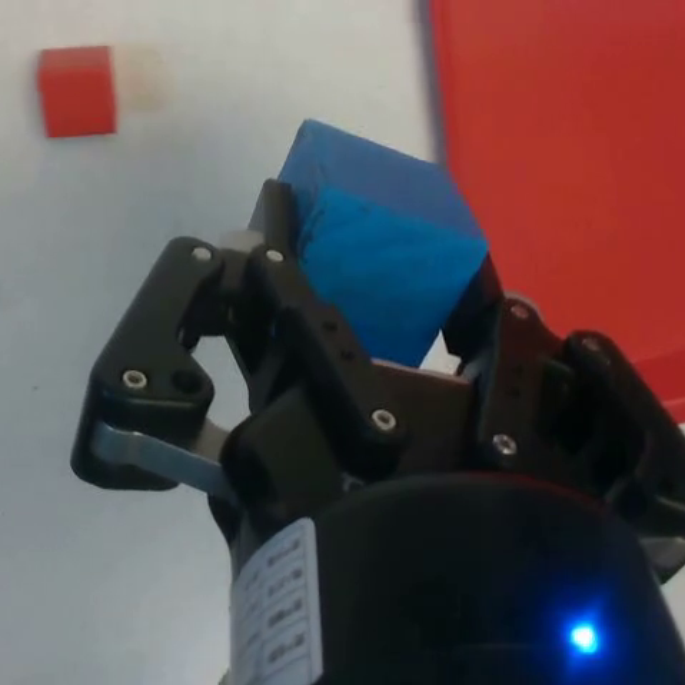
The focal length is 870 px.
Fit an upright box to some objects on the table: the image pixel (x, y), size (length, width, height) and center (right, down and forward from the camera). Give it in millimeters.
1. red cube: [75, 85]; [30, 30, 28]; [-112, -109, 363] mm

